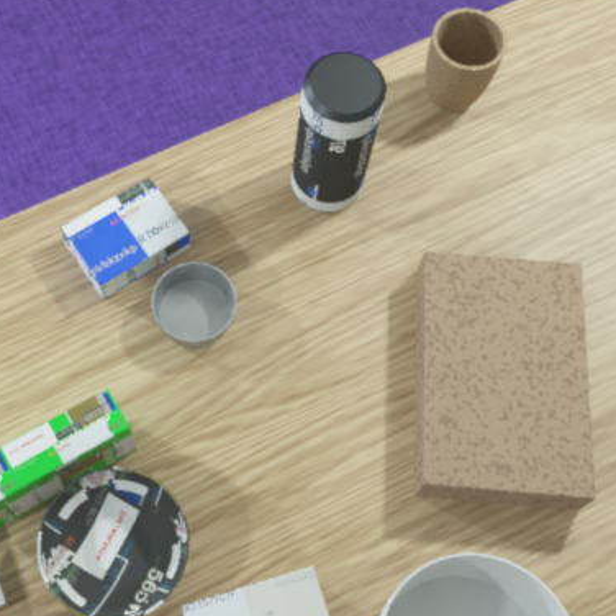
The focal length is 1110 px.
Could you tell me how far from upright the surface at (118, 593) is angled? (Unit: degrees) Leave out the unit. 52
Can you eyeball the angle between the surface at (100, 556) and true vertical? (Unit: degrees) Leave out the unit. 90
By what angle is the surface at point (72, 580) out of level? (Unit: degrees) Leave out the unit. 43
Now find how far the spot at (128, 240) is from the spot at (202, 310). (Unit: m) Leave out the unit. 0.07
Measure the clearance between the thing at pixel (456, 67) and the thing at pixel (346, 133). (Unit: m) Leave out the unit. 0.07
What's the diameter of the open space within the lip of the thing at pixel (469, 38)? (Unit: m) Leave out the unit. 0.05
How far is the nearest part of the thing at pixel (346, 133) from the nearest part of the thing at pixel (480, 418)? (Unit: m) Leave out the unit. 0.07
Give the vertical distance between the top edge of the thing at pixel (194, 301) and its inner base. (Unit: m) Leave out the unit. 0.02
